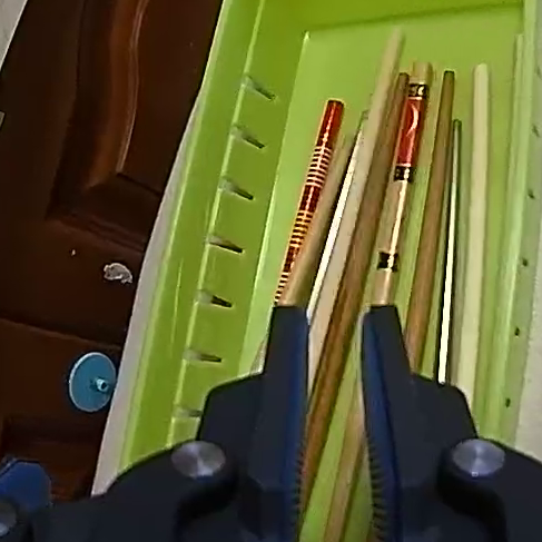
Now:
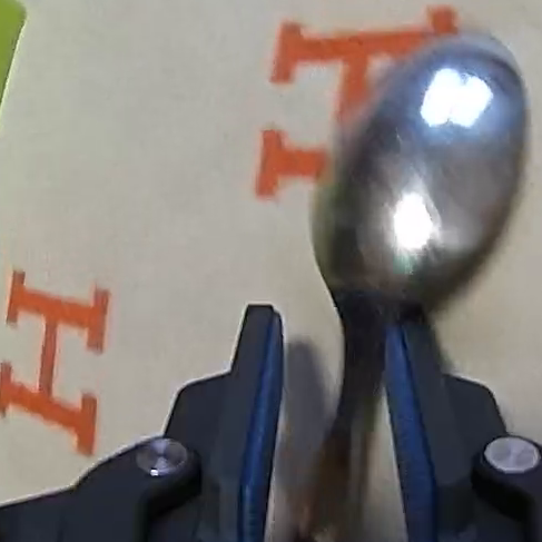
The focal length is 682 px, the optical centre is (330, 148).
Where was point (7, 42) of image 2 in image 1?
out of view
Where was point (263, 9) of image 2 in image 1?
out of view
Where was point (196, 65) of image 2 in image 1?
out of view
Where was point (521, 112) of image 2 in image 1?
out of view
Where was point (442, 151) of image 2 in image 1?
out of view
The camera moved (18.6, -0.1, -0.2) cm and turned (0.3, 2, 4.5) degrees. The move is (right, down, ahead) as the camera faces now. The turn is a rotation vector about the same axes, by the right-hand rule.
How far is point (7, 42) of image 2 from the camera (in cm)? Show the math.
In image 1: out of view, so can't triangulate
Estimated depth ≈ 23.2 cm
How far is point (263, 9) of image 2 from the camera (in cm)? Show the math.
In image 1: out of view, so can't triangulate
Estimated depth ≈ 17.7 cm
